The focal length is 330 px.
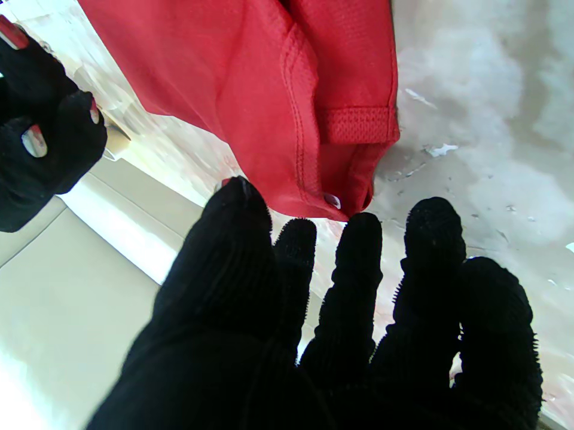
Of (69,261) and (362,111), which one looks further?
(69,261)

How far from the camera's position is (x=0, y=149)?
13.0 centimetres

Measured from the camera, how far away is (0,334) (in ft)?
1.661

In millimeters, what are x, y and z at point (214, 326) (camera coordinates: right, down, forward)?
(-14, 21, 62)

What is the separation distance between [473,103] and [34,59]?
179 mm

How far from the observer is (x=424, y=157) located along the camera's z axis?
0.481 feet

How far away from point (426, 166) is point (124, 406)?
143mm

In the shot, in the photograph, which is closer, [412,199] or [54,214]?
[412,199]

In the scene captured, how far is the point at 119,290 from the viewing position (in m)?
0.546

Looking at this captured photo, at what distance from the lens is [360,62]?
0.124 metres

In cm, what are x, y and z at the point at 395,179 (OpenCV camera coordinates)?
(5.8, -1.9, 17.0)

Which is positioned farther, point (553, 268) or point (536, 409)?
point (553, 268)

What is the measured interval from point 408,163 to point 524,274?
76 millimetres

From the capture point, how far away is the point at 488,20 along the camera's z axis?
0.312ft

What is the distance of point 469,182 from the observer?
0.453 feet

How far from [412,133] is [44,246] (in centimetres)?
67.0

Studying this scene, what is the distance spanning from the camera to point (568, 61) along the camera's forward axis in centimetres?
8.7

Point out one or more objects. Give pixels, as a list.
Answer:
- shirt (286, 77)
